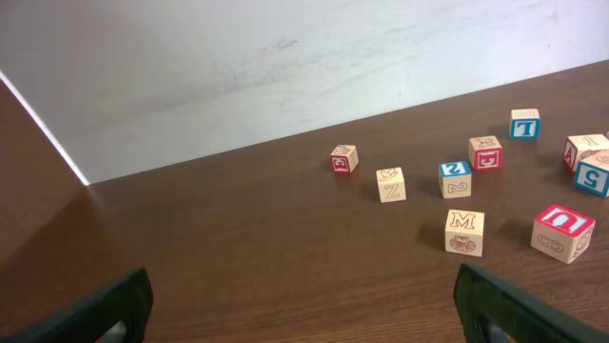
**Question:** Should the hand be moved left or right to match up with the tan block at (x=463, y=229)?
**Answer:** Right

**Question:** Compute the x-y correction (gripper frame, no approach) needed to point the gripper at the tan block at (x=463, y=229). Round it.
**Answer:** 14cm right; 9cm down

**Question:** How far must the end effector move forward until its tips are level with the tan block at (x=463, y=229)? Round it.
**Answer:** 15cm

